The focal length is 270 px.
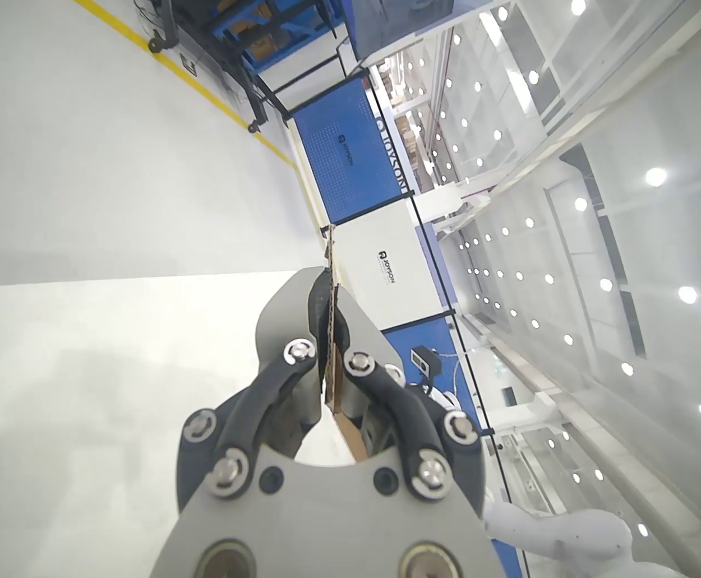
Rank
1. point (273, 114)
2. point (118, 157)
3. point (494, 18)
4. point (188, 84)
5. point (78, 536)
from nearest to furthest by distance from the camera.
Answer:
point (78, 536), point (118, 157), point (188, 84), point (273, 114), point (494, 18)

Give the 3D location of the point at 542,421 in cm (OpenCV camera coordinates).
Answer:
(379.8, 262.0, 531.2)

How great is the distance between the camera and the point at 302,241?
2624mm

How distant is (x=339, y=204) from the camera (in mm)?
3289

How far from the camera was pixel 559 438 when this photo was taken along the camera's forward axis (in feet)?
17.41

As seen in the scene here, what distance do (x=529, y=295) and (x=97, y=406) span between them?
7642 millimetres

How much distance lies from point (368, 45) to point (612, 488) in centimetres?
750.5

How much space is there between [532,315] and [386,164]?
18.364ft

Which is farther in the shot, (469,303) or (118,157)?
(469,303)

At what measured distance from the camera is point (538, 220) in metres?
5.52

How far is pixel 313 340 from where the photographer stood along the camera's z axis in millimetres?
97

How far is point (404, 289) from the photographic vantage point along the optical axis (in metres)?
3.18

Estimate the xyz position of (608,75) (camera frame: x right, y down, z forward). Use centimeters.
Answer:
(319.2, -263.2, 313.4)

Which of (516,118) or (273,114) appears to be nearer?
(273,114)

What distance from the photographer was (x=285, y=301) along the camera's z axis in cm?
11.1

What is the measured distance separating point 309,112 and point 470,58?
3831 millimetres

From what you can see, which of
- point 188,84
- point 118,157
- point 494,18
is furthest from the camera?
point 494,18

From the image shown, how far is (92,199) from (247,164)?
134.2 centimetres

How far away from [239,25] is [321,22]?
2.729ft

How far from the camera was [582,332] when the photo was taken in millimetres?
5154

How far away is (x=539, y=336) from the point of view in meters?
6.46

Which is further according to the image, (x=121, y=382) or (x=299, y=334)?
(x=121, y=382)

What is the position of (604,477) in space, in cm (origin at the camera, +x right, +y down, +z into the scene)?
(457.7, 338.3, 459.4)
